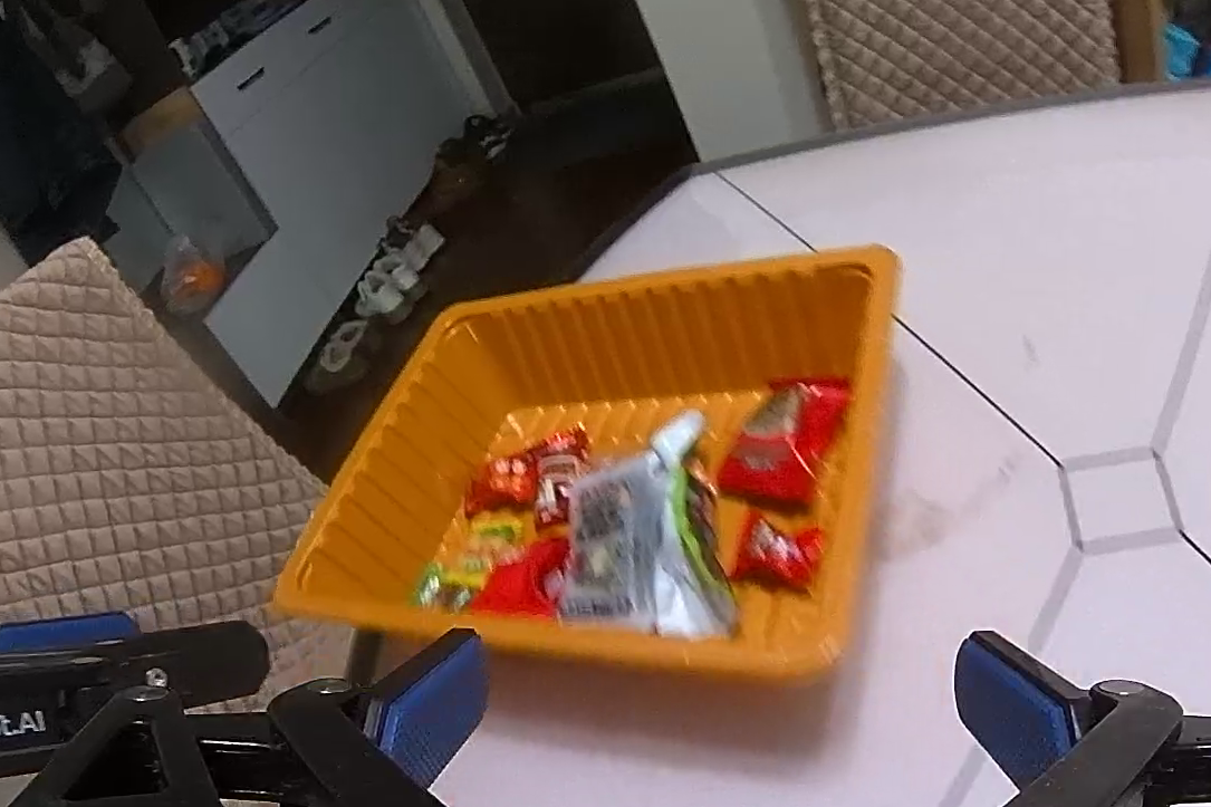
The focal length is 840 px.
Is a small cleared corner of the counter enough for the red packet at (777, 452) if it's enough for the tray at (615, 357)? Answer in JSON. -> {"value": "yes"}
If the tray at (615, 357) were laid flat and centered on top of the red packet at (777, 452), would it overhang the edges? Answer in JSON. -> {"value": "yes"}
